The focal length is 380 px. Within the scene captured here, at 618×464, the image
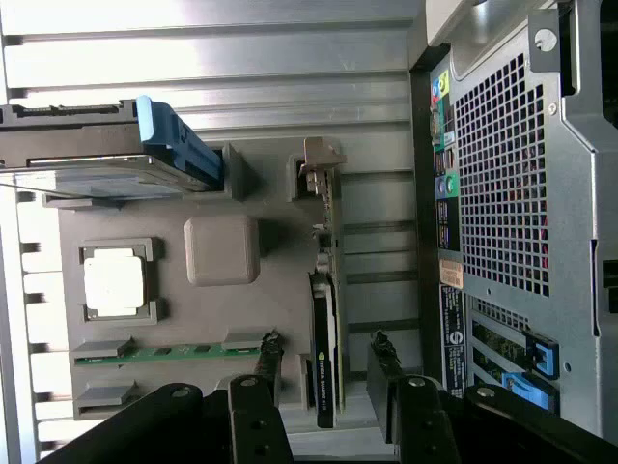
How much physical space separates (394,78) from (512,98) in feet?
0.442

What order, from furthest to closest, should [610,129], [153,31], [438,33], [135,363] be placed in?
[153,31]
[135,363]
[438,33]
[610,129]

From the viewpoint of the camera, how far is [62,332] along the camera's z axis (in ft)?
0.978

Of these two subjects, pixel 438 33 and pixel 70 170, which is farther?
pixel 438 33

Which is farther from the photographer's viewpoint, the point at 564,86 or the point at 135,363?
the point at 135,363

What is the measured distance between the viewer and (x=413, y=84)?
0.925 feet

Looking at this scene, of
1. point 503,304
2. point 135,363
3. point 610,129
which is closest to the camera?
point 610,129

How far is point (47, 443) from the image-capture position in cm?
30.3

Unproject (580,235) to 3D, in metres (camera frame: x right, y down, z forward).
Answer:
(0.103, 0.000, 0.142)

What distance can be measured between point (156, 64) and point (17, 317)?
0.744 ft

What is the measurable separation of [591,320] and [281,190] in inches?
8.29

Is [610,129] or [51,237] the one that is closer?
[610,129]

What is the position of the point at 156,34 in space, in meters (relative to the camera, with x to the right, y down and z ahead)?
(-0.118, -0.157, 0.293)

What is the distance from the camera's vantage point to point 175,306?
0.292m

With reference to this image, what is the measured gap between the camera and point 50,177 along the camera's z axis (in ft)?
0.539

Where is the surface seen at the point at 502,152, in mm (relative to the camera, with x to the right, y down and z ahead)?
(100, -43, 194)

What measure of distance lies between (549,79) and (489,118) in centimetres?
5.3

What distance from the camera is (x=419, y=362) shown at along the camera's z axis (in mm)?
302

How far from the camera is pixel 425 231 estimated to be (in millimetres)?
286

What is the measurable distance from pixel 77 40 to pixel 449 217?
1.022ft

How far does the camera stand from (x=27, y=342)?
0.976 feet

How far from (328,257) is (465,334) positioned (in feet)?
0.474

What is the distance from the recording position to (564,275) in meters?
0.152
